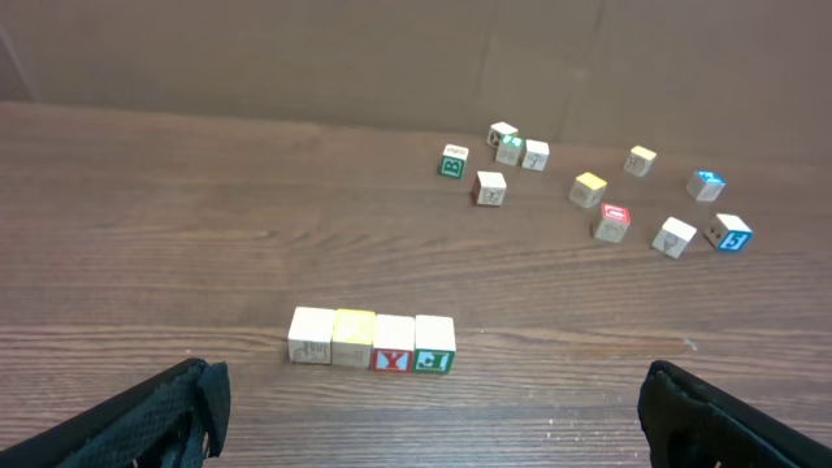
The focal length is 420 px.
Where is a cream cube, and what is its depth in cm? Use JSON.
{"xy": [536, 157], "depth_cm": 58.0}
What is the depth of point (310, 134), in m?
0.595
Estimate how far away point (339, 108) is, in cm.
62.6
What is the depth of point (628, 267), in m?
0.453
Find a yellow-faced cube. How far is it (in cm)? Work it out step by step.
Position in the image: (354, 330)
Opposite edges: (350, 365), (355, 309)
Size in the image = sqrt((355 - 350)^2 + (365 - 309)^2) = 56 px
Real size ≈ 4.1 cm
Distance = focal length * real size / size in the image = 420 * 4.1 / 56 = 30.7 cm
